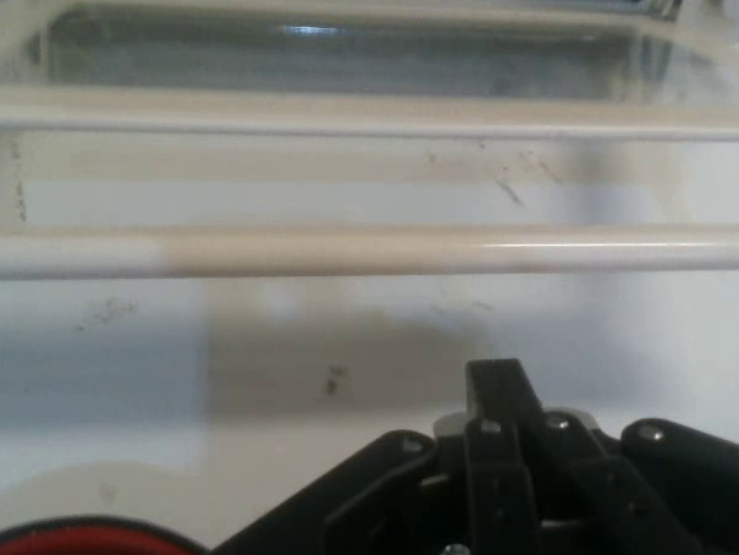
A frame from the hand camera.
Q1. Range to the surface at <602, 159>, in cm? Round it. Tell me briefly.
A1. Depth: 44 centimeters.

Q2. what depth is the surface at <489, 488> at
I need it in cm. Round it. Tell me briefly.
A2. Estimated at 11 centimeters.

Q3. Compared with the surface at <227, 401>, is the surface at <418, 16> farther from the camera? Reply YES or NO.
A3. YES

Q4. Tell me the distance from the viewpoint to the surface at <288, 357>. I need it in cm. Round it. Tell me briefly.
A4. That's 36 centimeters.

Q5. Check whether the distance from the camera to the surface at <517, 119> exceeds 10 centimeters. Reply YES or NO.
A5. YES

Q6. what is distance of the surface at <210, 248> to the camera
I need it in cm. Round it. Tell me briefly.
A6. Depth: 24 centimeters.

